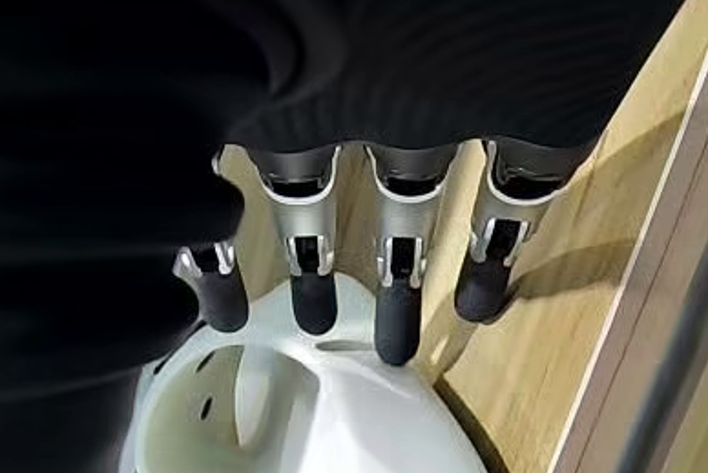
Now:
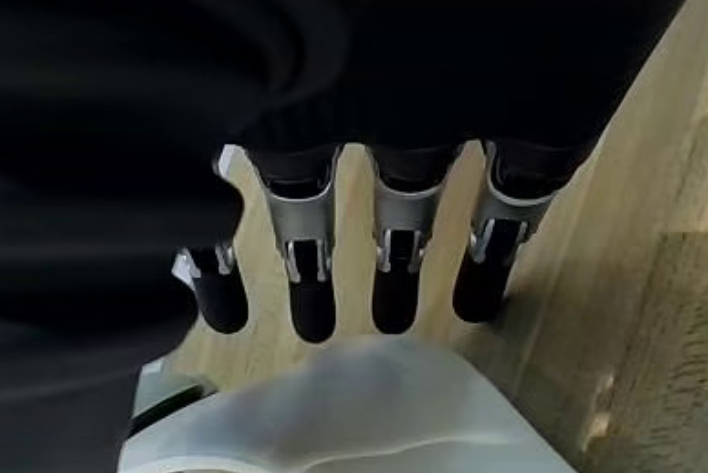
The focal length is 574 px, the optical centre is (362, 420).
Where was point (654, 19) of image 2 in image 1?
on the gripper
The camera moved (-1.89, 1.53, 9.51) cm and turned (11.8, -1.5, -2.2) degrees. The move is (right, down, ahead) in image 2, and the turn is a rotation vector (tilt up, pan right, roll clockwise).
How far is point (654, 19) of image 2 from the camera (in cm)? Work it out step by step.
Match in image 1: it moves with the camera, so can't triangulate
Estimated depth ≈ 6.5 cm
